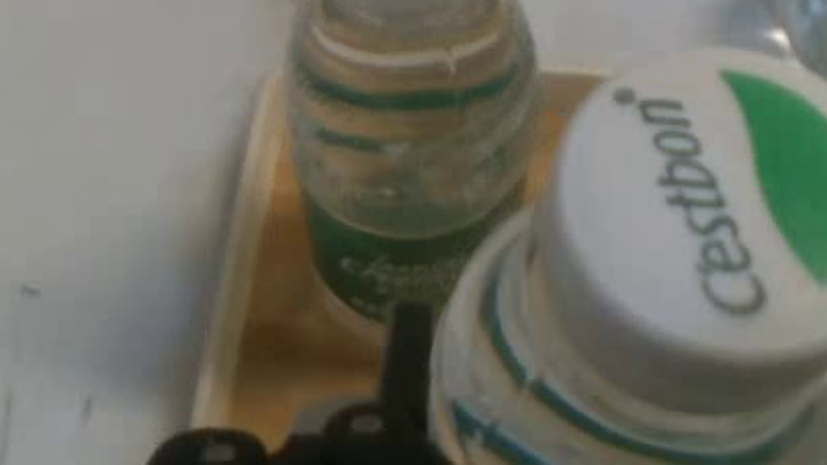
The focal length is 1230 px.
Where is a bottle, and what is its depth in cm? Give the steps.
Position in the image: (414, 78)
Endpoints: (287, 81), (535, 81)
Size in the image = 535 - 287 = 248 px
Real size ≈ 5.4 cm
Depth = focal length * real size / size in the image = 1230 * 5.4 / 248 = 26.8 cm
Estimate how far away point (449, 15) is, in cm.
23.7
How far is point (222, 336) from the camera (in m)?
0.37
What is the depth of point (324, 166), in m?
0.28
